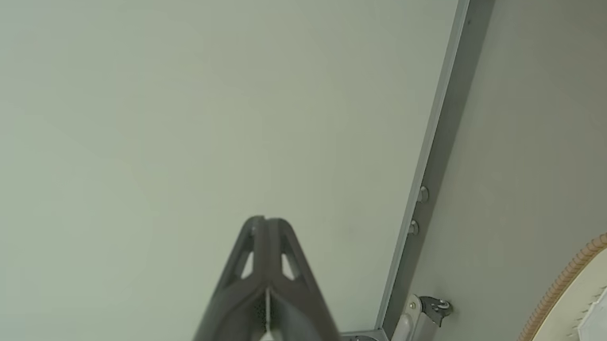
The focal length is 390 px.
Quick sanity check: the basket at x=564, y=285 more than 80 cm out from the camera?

no

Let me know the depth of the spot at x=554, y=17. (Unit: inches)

Close to 23.7 in.

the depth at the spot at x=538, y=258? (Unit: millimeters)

About 626 mm from the camera.

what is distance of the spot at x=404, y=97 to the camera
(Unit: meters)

About 0.741 m.

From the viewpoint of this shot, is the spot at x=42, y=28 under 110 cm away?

yes

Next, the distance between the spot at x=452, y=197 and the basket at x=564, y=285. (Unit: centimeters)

About 43.3 cm.

